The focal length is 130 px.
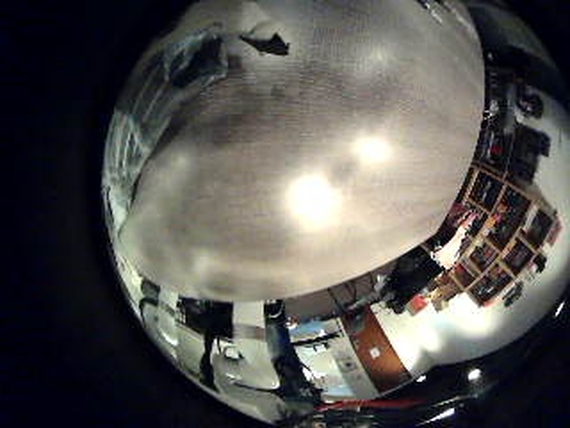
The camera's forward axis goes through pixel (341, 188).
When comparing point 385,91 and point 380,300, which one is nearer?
point 385,91

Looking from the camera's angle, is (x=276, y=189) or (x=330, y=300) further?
(x=330, y=300)

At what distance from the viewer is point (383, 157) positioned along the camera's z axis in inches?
5.65

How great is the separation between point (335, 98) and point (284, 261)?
0.667 ft

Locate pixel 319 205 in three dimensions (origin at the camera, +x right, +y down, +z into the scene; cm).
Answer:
(-2.4, 1.9, 14.3)

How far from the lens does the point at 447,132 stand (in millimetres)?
164

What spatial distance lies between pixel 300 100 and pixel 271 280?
0.252m

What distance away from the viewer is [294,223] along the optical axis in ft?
0.468

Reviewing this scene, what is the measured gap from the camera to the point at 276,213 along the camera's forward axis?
0.424 ft

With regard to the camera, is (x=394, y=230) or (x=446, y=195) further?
(x=446, y=195)

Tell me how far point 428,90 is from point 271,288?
384 millimetres

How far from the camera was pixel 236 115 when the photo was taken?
7.8cm

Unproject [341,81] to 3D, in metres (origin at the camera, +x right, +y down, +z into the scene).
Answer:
(-0.001, -0.091, 0.094)

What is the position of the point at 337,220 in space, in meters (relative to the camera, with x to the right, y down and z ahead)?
(-0.005, 0.039, 0.162)

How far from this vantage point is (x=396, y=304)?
2006 millimetres

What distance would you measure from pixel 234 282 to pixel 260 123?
0.249 m

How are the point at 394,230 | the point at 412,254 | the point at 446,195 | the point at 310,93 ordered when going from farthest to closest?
1. the point at 412,254
2. the point at 446,195
3. the point at 394,230
4. the point at 310,93

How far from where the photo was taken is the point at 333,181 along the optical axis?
0.135m

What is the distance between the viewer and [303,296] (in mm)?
1719

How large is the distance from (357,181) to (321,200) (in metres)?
0.044

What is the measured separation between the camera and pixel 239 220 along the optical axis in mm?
117

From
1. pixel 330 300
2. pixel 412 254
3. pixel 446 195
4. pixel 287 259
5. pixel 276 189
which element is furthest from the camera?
pixel 330 300

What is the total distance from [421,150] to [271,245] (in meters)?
0.227
